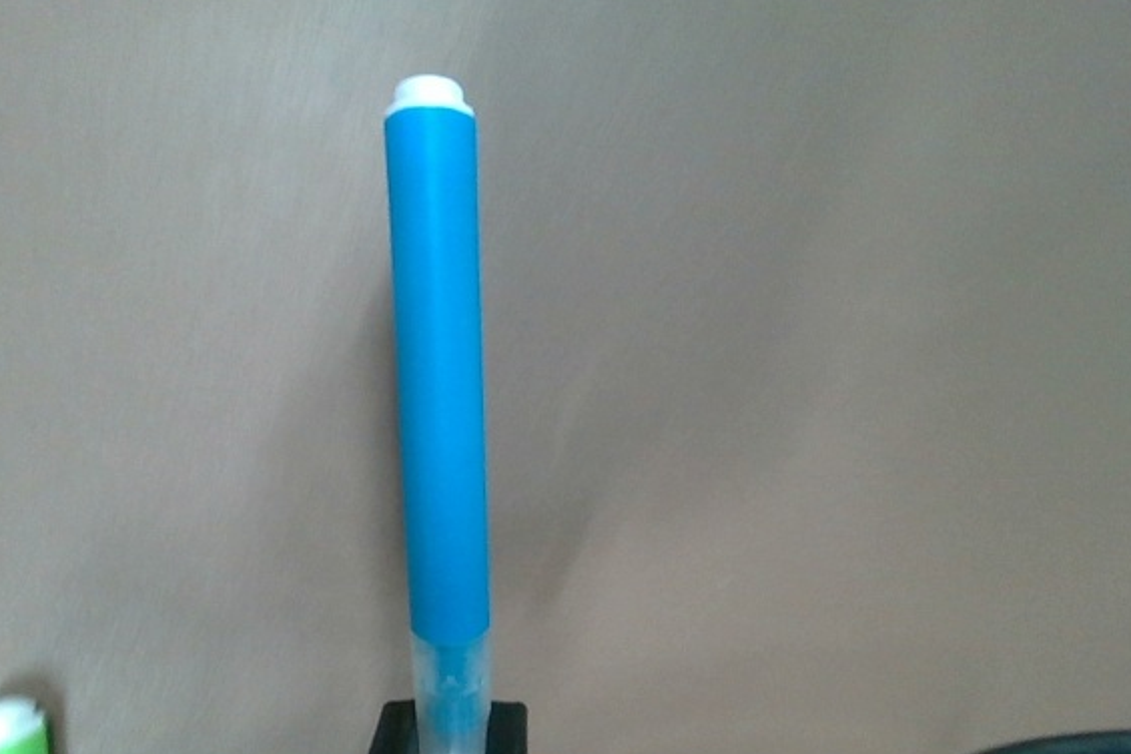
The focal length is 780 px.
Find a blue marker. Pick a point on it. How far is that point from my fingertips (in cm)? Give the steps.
Where the fingertips would meet: pixel (452, 744), depth: about 16.4 cm
Blue marker: pixel (430, 127), depth: about 11.6 cm
Forward = object depth - fingertip depth = 11.6 - 16.4 = -4.8 cm
Right of the fingertips: about 0.0 cm
Down from the fingertips: about -11.0 cm
Straight-line distance = sqrt(forward^2 + right^2 + down^2) = sqrt((-4.8)^2 + 0.0^2 + (-11.0)^2) = 12.0 cm
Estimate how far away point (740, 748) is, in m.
0.226
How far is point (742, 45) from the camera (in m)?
0.203
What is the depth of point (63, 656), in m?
0.184
